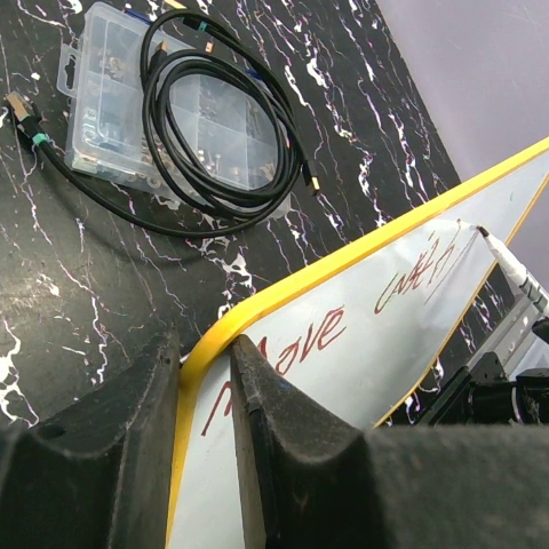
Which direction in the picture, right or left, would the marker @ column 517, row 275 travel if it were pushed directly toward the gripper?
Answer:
left
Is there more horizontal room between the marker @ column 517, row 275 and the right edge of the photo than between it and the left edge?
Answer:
no
